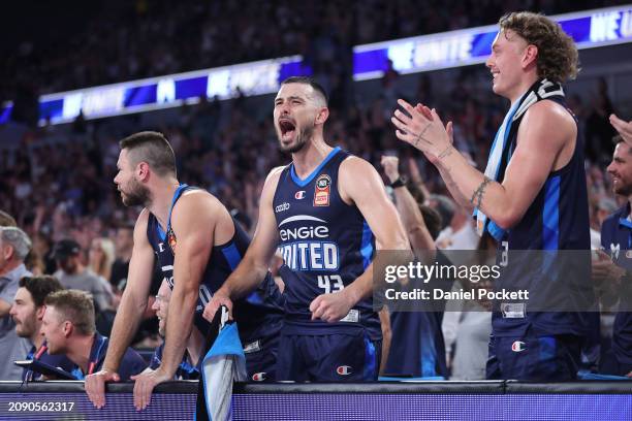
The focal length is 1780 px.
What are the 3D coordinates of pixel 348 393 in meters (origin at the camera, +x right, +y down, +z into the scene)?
(0.12, 0.66, 6.38)

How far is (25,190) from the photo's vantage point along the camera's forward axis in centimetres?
3109

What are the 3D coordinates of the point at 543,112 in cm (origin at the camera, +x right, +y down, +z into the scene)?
(79, -34, 618)

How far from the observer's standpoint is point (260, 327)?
877 cm

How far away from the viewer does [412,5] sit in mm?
31906

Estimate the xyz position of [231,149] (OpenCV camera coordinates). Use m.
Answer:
(-1.39, -1.02, 29.50)

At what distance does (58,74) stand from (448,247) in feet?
93.0

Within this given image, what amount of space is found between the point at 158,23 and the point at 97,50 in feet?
5.16

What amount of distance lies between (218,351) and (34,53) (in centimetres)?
3797

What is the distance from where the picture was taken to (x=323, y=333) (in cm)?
772

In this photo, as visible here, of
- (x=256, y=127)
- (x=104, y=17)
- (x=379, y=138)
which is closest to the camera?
(x=379, y=138)

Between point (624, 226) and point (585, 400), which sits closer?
point (585, 400)

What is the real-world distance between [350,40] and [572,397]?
25.1m

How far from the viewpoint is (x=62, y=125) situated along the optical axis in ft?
127

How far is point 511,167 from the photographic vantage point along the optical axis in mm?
6121

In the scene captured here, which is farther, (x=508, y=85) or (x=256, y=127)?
(x=256, y=127)

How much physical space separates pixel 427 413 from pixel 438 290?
2.19m

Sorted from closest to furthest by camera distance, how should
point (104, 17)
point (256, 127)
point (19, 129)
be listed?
point (256, 127), point (19, 129), point (104, 17)

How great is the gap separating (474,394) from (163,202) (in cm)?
269

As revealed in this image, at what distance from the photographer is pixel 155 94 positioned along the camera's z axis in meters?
36.6

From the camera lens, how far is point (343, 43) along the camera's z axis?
30.5 m

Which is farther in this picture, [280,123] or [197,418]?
[280,123]

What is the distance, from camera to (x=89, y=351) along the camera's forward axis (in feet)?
34.9
